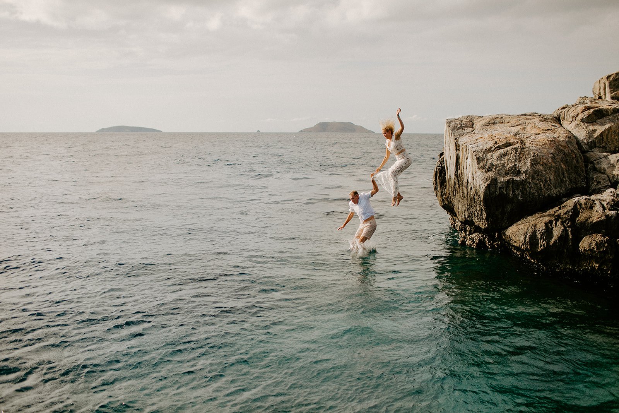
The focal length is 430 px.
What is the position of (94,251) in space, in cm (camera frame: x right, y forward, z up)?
(-762, 1523, -160)

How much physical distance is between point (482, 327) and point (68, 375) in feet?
27.3

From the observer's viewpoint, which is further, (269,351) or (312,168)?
(312,168)

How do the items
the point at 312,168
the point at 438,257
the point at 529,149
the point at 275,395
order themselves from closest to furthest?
1. the point at 275,395
2. the point at 529,149
3. the point at 438,257
4. the point at 312,168

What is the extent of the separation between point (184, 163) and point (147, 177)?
16.2 m

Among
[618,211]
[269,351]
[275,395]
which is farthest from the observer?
[618,211]

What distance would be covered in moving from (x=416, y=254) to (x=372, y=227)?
1.92m

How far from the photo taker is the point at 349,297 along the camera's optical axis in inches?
438

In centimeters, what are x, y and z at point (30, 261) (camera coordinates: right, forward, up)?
(-920, 1420, -180)

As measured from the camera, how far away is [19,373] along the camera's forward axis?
7758 mm

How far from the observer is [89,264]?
13.9 meters

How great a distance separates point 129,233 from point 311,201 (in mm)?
11493

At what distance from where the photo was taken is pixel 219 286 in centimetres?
1203

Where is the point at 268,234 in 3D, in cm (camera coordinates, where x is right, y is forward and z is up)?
(-171, 1800, -117)

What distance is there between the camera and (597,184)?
488 inches

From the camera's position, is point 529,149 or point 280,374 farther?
point 529,149

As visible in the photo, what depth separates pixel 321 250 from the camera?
1571 centimetres

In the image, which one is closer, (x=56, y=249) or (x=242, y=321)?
(x=242, y=321)

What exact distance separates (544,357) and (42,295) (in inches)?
470

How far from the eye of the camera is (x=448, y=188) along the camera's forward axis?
16.3 m

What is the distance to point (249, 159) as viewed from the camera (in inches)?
2493

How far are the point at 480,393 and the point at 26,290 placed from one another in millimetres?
11535

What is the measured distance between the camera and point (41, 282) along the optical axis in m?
12.3
